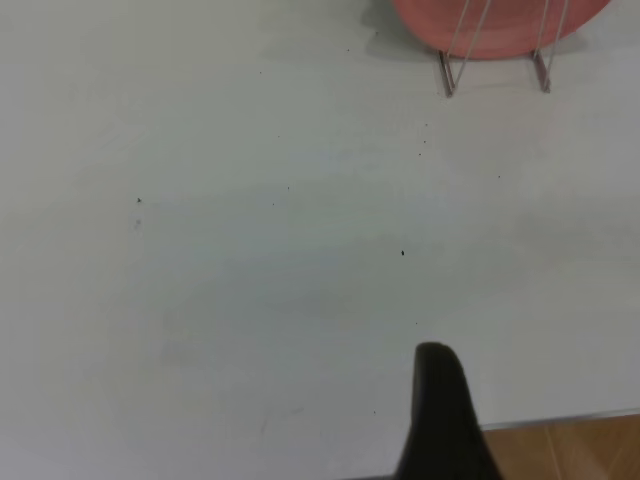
What's the spatial distance between the plate rack at pixel (447, 75) and the point at (308, 158)? Report lengths in inches.
6
State how much farther from the camera the point at (308, 158) is than the point at (432, 449). Report lengths in inches.
17
Give the depth of the plate rack at pixel (447, 75) relative to the camera. Report lengths in inches.
21
Report the point-to-point distance between the point at (532, 51) and the point at (9, 225). Report lengths in inches.
18
